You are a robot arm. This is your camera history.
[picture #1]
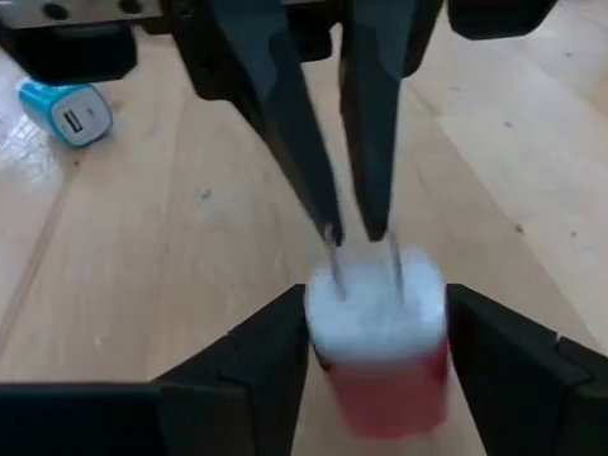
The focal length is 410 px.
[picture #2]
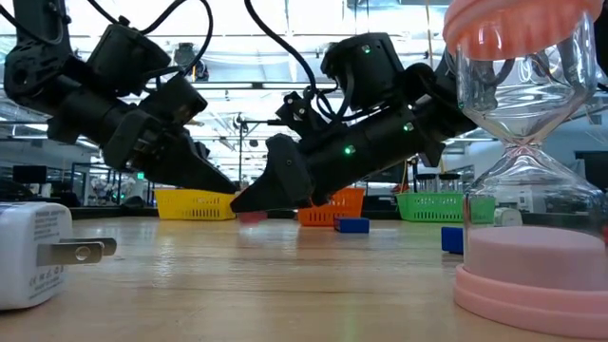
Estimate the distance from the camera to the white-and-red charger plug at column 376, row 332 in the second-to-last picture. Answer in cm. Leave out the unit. 8.3
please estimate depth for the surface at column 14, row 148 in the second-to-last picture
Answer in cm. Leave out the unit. 23.2
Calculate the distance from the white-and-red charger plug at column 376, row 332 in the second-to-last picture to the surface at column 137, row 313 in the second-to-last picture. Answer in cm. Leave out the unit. 9.7
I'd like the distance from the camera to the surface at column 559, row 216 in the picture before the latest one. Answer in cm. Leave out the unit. 16.5
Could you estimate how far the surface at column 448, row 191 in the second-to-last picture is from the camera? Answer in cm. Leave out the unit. 18.2
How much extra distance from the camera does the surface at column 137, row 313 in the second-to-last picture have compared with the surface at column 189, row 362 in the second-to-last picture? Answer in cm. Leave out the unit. 8.0
